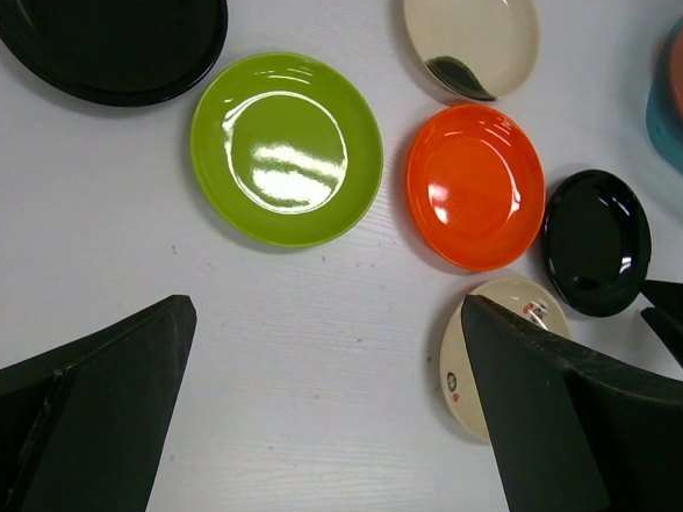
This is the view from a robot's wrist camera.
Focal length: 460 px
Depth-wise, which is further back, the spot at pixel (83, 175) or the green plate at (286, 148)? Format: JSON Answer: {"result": "green plate at (286, 148)"}
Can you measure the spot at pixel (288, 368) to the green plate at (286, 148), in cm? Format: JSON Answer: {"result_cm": 17.2}
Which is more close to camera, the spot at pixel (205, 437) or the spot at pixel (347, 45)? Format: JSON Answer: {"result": "spot at pixel (205, 437)"}
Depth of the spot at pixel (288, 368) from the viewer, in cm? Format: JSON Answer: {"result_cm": 35.4}
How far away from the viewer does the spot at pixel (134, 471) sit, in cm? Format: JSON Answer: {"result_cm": 10.9}
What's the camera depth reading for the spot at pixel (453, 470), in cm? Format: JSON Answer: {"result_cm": 40.3}
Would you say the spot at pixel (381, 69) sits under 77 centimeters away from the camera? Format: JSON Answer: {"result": true}
